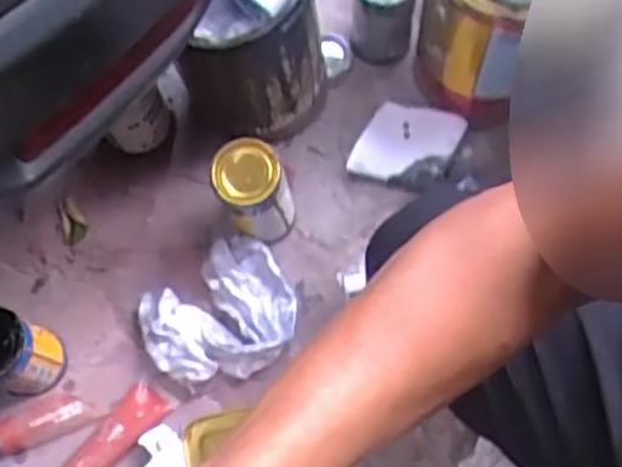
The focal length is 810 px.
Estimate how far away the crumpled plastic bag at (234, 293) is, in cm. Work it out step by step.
Endpoints: (153, 362), (283, 274)
Actual size ≈ 16.9 cm
Size in pixels = √((283 - 153)² + (362 - 274)²) = 157 px
Distance from the camera = focal length · actual size / size in pixels = 810 · 16.9 / 157 = 87.2 cm
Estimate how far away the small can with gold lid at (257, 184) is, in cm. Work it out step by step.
Endpoints: (233, 139), (274, 242)
Actual size ≈ 11.7 cm
Size in pixels = √((274 - 233)² + (242 - 139)²) = 111 px
Distance from the camera = focal length · actual size / size in pixels = 810 · 11.7 / 111 = 85.4 cm
